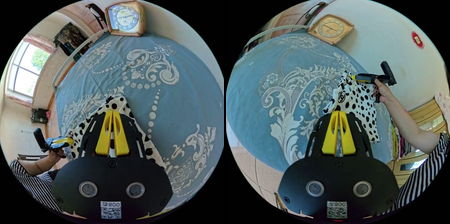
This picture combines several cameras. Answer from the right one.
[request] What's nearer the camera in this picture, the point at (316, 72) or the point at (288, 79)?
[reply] The point at (288, 79).
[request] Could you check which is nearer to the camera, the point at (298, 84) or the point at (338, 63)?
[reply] The point at (298, 84).
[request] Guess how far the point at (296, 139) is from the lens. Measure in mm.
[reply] Roughly 138 mm.
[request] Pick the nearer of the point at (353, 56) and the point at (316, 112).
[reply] The point at (316, 112).
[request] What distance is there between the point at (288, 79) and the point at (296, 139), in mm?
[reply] Roughly 205 mm.
